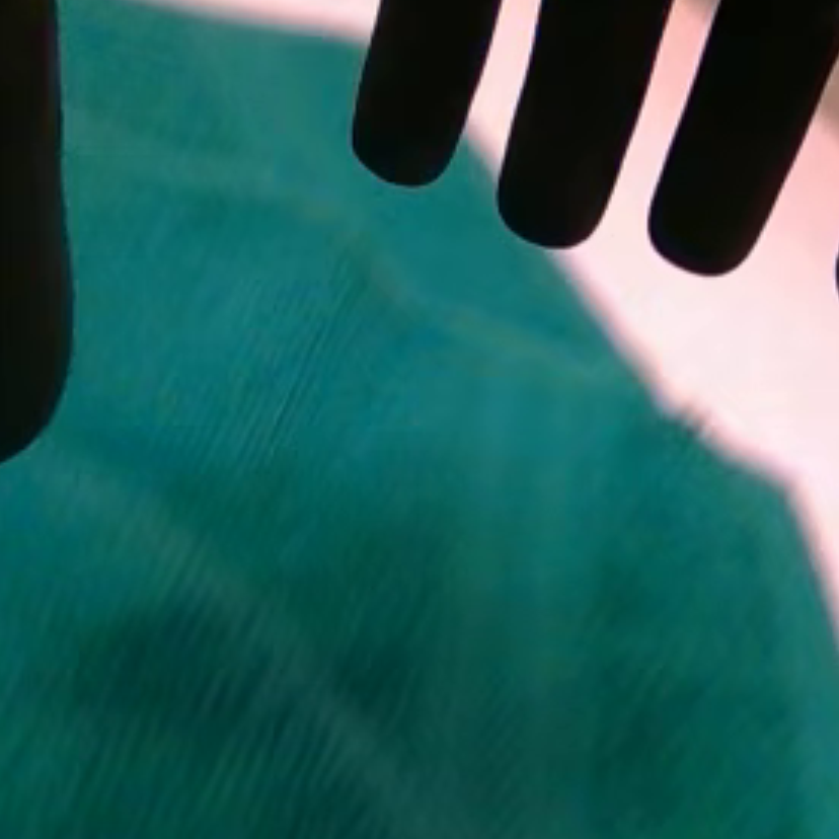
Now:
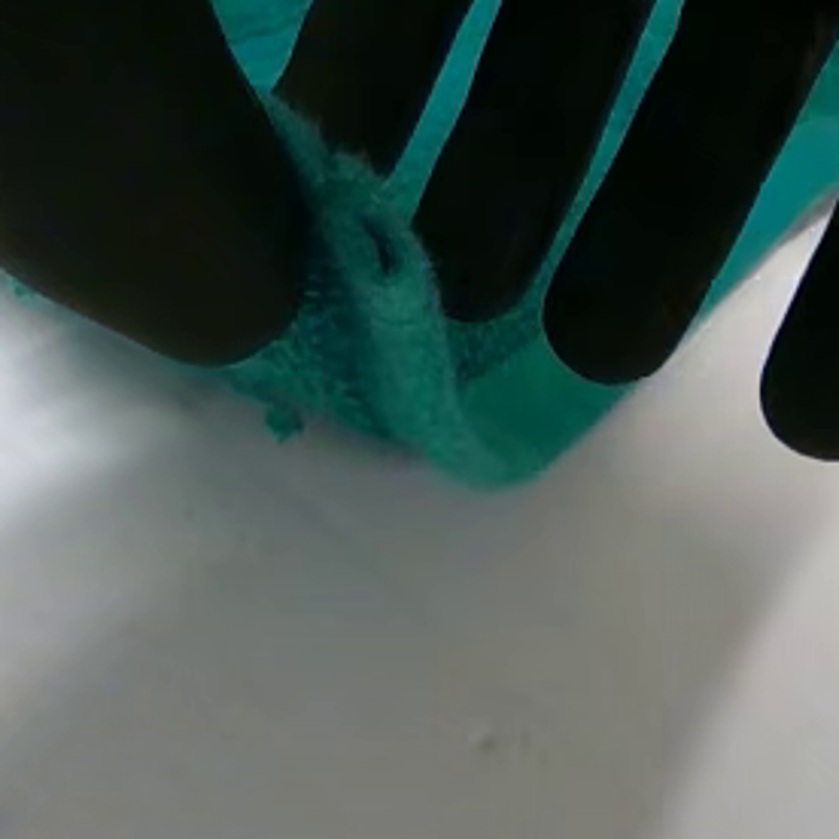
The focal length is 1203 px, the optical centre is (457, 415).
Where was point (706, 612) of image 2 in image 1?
out of view
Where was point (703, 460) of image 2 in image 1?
out of view
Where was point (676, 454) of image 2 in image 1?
out of view
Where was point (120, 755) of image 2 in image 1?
out of view
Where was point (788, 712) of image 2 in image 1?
out of view
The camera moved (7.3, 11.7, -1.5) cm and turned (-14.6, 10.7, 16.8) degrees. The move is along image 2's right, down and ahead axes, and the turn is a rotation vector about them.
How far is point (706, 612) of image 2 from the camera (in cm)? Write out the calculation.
Same point in image 1: out of view, so can't triangulate
Depth by eye ≈ 17.2 cm
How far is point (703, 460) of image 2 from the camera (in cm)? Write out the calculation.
Same point in image 1: out of view, so can't triangulate
Depth by eye ≈ 19.3 cm
